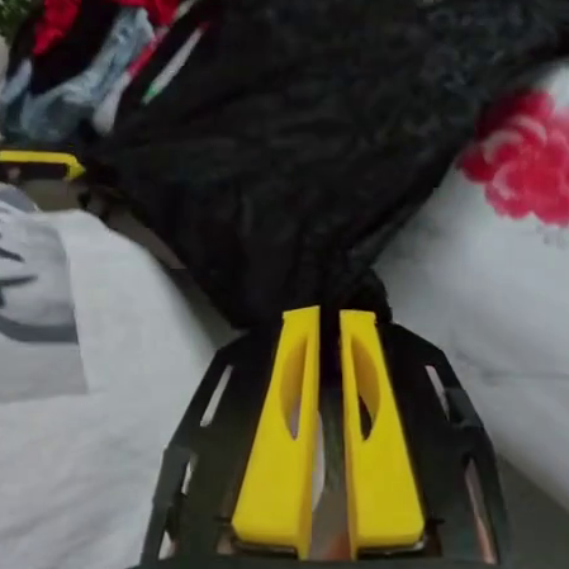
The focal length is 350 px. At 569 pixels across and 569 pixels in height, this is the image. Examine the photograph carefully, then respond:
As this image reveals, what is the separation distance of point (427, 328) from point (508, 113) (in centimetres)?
23.4

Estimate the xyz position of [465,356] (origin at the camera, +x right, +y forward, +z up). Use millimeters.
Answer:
(156, 276, -60)

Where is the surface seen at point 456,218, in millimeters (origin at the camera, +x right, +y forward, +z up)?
(157, 302, 64)

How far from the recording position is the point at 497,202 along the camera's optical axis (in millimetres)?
284

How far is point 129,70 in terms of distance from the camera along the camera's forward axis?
78.7cm

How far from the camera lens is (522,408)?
240 millimetres

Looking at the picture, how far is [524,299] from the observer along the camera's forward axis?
25.6 cm

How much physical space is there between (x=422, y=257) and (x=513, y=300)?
0.300 ft

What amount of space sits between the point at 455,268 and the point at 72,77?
1095 millimetres

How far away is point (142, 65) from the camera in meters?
0.70

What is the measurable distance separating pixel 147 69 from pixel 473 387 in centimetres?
85.1

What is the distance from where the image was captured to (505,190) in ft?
0.93

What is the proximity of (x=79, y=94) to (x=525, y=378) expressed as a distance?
113.1 centimetres

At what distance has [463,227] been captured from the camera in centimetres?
29.7

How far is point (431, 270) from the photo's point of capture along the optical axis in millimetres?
305

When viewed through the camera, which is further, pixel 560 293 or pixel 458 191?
pixel 458 191

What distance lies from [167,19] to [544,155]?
0.90 meters

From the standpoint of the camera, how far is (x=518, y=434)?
239 mm

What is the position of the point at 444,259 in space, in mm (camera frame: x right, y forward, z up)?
(144, 301, 25)
